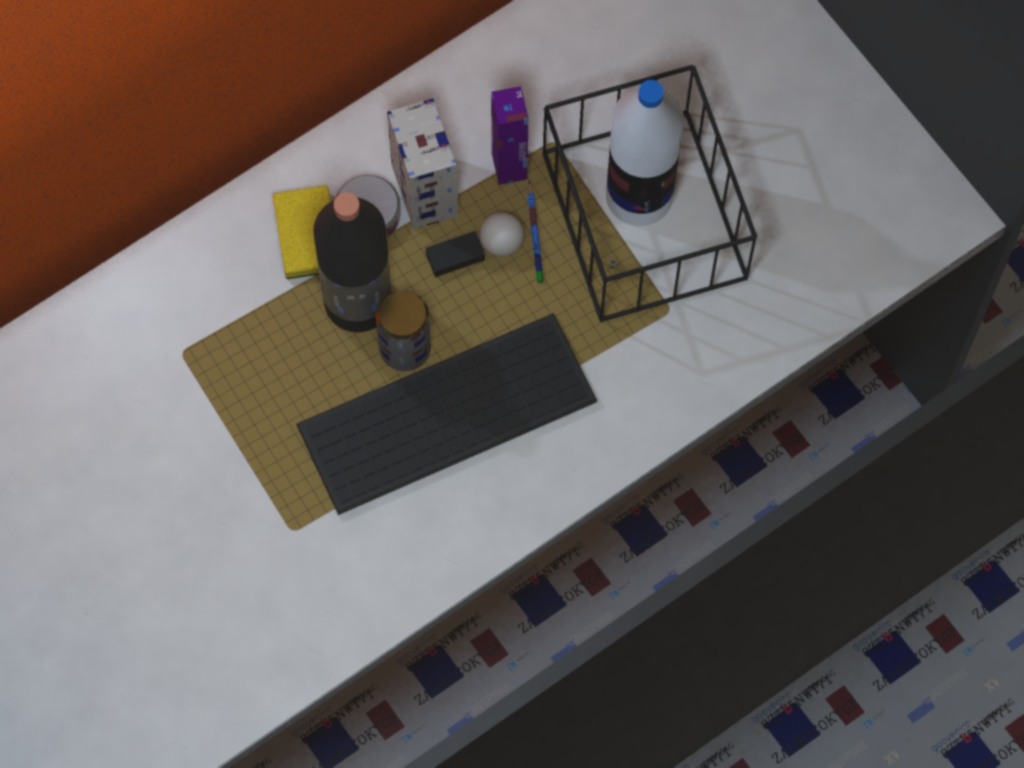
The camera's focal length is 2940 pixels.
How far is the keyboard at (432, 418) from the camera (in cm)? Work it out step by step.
Actual size ≈ 35.5 cm
Opposite edges: (317, 469), (574, 357)
Size in the image = √((574 - 317)² + (469 - 357)²) = 280 px
Depth = focal length · actual size / size in the image = 2940 · 35.5 / 280 = 372.8 cm
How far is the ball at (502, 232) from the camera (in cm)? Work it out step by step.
Actual size ≈ 5.6 cm
Opposite edges: (502, 212), (502, 256)
Size in the image = 256 - 212 = 44 px
Depth = focal length · actual size / size in the image = 2940 · 5.6 / 44 = 374.2 cm
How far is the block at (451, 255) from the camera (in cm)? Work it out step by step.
Actual size ≈ 7.0 cm
Opposite edges: (429, 263), (480, 245)
Size in the image = √((480 - 429)² + (263 - 245)²) = 54 px
Depth = focal length · actual size / size in the image = 2940 · 7.0 / 54 = 381.1 cm
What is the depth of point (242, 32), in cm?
394.7
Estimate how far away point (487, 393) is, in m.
3.716
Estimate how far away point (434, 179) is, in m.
3.678
